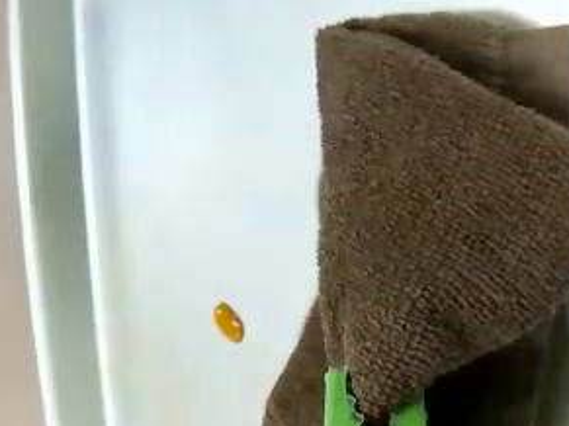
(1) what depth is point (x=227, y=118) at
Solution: The camera is 9.7 inches from point (x=227, y=118).
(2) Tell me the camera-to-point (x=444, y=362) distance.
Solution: It's 5.1 inches away.
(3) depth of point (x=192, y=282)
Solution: Close to 10.7 inches.
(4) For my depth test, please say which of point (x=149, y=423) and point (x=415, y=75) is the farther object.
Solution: Point (x=149, y=423), I'd say.
